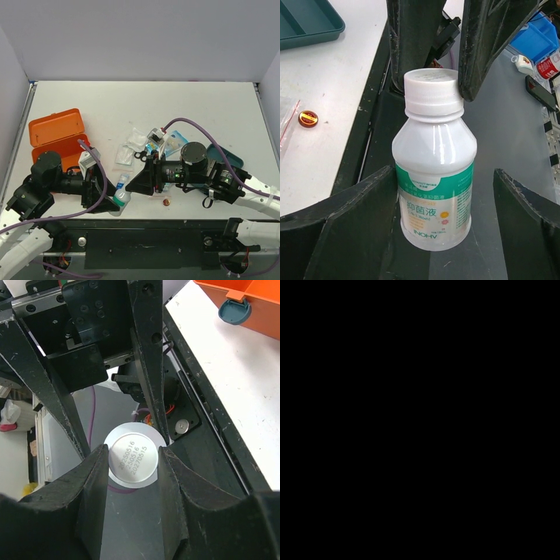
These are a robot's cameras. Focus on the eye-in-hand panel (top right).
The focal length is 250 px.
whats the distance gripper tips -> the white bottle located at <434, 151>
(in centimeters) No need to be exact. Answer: 4 centimeters.
